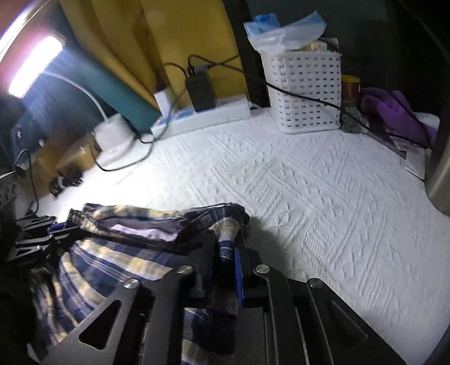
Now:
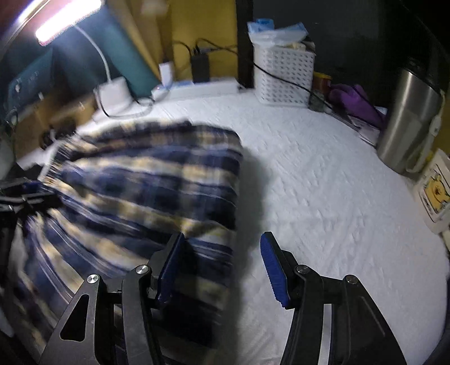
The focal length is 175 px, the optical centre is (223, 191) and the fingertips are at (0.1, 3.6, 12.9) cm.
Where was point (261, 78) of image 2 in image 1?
[277, 98]
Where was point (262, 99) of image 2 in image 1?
[281, 125]
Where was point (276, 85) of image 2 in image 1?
[297, 105]
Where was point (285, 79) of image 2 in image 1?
[307, 95]
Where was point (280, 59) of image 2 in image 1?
[297, 68]
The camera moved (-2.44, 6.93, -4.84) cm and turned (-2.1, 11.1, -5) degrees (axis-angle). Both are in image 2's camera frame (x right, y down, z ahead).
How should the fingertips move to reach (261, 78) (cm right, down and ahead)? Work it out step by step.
In image 1: (277, 98)
Lens distortion: too large to triangulate
Depth by eye ≈ 23.9 cm
Right of the camera ≈ 6.3 cm
Down from the camera ≈ -18.7 cm
From the fingertips = (right, down, depth) − fingertips = (6.3, -18.7, 23.9) − (0.1, 3.6, 12.9) = (6.2, -22.3, 11.0) cm
Between the fingers? no
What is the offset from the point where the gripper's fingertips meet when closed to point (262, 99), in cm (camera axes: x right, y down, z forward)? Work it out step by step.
In image 1: (281, 125)
Lens distortion: too large to triangulate
Depth by eye ≈ 26.5 cm
Right of the camera ≈ 6.6 cm
Down from the camera ≈ -16.0 cm
From the fingertips = (right, down, depth) − fingertips = (6.6, -16.0, 26.5) − (0.1, 3.6, 12.9) = (6.5, -19.6, 13.6) cm
Between the fingers? no
